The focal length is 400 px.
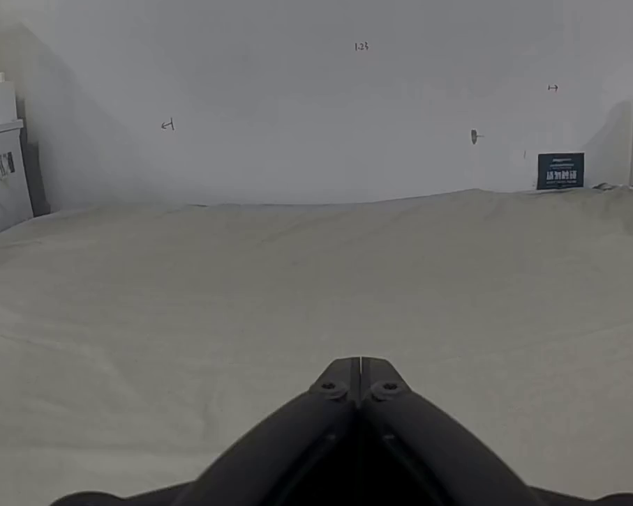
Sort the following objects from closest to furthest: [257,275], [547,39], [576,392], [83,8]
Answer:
1. [576,392]
2. [257,275]
3. [547,39]
4. [83,8]

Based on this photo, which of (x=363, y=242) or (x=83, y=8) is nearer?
(x=363, y=242)

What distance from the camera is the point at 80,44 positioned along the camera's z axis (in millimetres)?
1128

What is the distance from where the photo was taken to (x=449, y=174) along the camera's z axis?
116.1 centimetres

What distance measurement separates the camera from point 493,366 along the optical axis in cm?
43.3

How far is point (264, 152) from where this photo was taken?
120.5cm

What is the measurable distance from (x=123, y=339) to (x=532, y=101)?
1.226 meters

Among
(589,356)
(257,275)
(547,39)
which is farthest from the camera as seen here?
(547,39)

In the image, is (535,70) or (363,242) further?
(535,70)

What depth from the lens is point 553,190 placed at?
1066mm

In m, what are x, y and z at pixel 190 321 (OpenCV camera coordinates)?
(-0.189, 0.107, 0.581)

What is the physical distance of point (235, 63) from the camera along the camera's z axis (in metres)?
1.106

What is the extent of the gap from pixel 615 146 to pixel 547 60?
15.60 inches

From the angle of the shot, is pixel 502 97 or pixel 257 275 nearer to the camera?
pixel 257 275

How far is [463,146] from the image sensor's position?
1.123m

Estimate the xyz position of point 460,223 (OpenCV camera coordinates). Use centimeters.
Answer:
(33.8, -6.4, 88.4)

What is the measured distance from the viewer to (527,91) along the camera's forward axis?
102.9 centimetres

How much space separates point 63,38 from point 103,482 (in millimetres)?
1471

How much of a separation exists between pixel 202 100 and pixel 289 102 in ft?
0.950

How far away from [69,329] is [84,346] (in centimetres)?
6.8

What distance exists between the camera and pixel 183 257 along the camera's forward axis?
2.660ft

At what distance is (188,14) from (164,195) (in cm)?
61.0

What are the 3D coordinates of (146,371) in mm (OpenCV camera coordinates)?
(-219, 156, 473)
